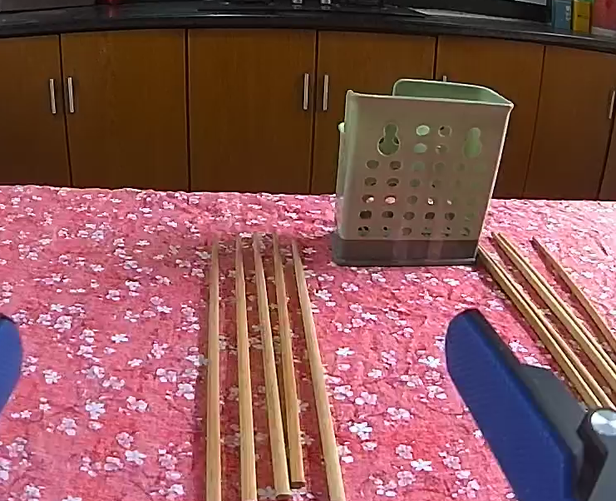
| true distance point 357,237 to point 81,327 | 23 cm |
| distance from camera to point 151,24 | 130 cm |
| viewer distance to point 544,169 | 173 cm |
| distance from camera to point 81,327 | 32 cm |
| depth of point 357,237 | 42 cm |
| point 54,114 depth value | 138 cm |
